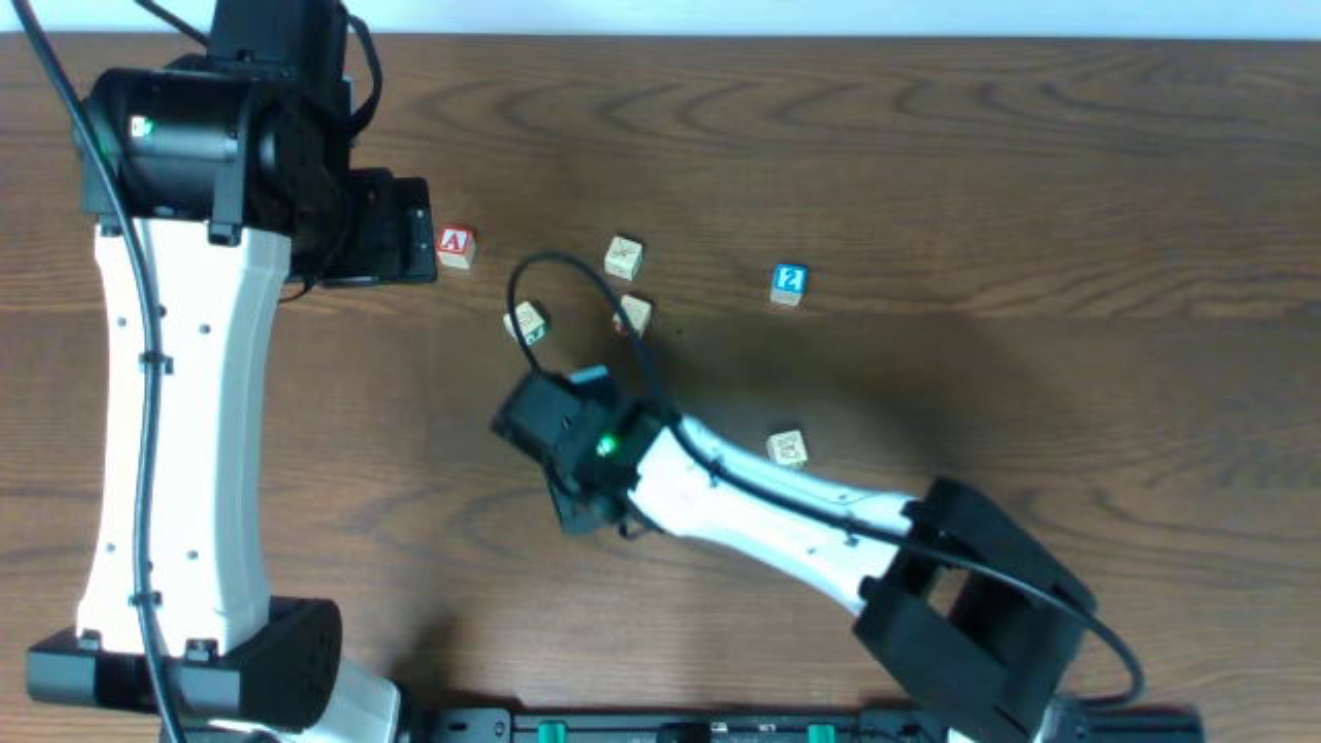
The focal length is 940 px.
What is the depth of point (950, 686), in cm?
44.1
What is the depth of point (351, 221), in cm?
53.9
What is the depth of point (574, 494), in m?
0.771
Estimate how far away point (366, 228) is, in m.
0.561
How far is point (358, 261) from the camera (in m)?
0.559
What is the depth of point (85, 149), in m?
0.376
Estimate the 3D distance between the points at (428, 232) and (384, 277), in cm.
4.2
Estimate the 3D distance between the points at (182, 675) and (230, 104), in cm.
23.3
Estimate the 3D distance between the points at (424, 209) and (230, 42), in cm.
16.6
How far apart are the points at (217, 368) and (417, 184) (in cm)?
23.9
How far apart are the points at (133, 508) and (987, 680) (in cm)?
38.9
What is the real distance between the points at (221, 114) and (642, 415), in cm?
31.3
